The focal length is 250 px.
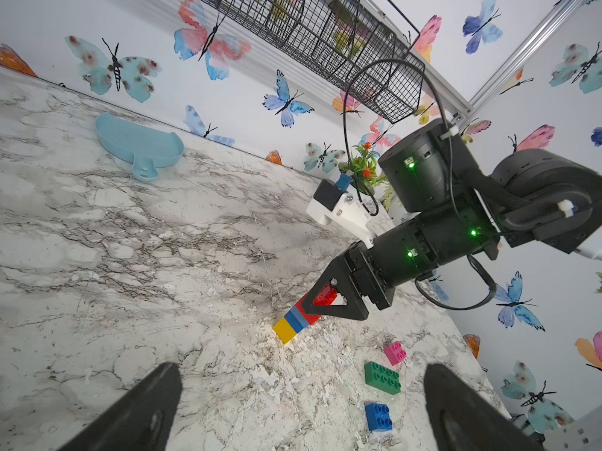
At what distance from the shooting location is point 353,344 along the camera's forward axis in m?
0.471

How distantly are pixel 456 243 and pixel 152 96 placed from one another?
0.661m

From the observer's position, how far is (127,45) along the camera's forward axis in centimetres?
51.0

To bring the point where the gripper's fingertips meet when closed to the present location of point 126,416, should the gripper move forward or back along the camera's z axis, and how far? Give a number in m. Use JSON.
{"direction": "back", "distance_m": 0.027}

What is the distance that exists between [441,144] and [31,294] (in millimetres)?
441

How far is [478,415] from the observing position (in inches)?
2.61

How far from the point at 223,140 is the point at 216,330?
499mm

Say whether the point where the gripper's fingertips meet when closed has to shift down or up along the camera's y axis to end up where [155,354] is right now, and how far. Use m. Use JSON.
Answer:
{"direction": "down", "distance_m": 0.093}

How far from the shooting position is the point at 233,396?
0.315 meters

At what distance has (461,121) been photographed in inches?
33.24

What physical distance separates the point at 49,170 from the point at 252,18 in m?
0.432

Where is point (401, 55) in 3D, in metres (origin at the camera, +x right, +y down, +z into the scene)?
(0.244, -0.388, 0.625)

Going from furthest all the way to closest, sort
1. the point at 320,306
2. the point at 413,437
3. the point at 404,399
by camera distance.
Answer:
1. the point at 404,399
2. the point at 413,437
3. the point at 320,306

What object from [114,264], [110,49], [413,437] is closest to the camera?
[114,264]

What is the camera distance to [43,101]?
0.444m

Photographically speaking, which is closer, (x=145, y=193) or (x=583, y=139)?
(x=145, y=193)

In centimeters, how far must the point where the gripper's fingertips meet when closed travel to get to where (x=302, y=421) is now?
31.5

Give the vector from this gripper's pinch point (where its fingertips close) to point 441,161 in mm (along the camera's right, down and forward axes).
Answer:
(121, -103, 126)

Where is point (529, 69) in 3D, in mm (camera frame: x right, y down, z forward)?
(654, -418, 736)

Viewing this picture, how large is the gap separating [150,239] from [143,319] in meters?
0.119

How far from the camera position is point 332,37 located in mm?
582

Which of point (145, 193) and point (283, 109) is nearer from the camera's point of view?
point (145, 193)

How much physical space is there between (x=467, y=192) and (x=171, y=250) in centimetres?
39.3

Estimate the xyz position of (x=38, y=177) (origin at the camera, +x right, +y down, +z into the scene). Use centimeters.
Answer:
(-37.1, -6.3, 35.6)

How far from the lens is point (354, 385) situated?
16.43 inches

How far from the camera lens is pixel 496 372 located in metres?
0.698

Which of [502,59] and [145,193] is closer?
[145,193]
